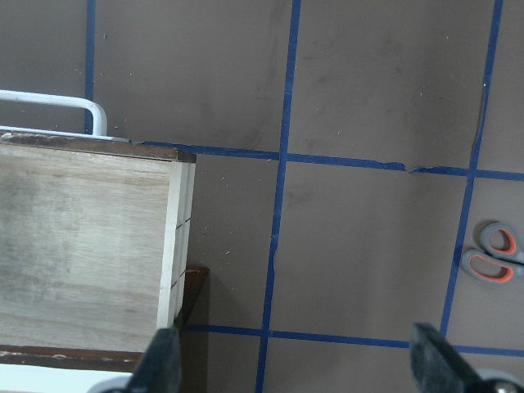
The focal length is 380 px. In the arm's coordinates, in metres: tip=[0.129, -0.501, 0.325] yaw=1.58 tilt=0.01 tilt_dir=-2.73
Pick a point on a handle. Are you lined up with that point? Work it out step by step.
Handle: pixel (513, 253)
Going straight down, the gripper lands at: (276, 218)
Error right in the image ~ 0.303 m
Error up in the image ~ -0.051 m
Image right, in the arm's axes = (cos(yaw), sin(yaw)) = (cos(1.58), sin(1.58)) = (-0.009, 1.000)
Image up, in the arm's axes = (-sin(yaw), cos(yaw)) = (-1.000, -0.009)
Move = error right * image right + error up * image up = 0.303 * (-0.009, 1.000) + (-0.051) * (-1.000, -0.009) = (0.048, 0.303) m
Goal = tip + move = (0.129, -0.501) + (0.048, 0.303) = (0.177, -0.198) m
Length of the move = sqrt(0.048**2 + 0.303**2) = 0.307 m
Lined up (within 0.02 m)? 0.307 >= 0.02, so no
